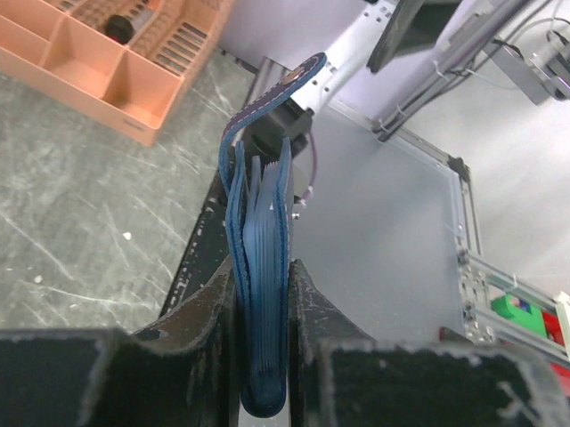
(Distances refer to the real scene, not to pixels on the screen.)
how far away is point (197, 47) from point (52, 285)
It's about 48.7 centimetres.
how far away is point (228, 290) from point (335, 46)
It's about 48.0 centimetres.
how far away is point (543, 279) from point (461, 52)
It's about 142.0 centimetres.
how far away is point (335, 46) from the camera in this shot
Estimated at 51.0 centimetres.
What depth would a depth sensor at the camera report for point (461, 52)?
The camera is 68.7 centimetres from point (461, 52).
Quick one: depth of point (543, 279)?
Looks like 168.2 centimetres.
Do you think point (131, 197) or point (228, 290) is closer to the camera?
The nearer one is point (228, 290).
